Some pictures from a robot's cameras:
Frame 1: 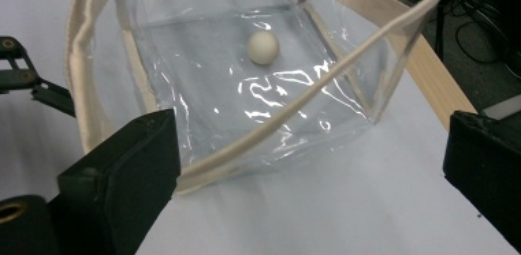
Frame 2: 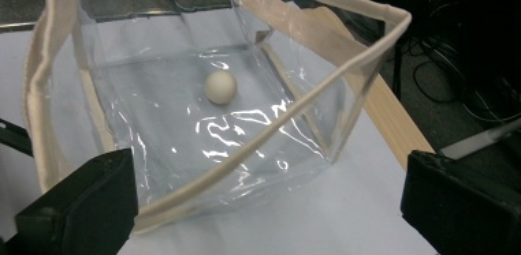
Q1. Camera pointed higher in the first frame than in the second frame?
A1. no

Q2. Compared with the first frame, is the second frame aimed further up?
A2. yes

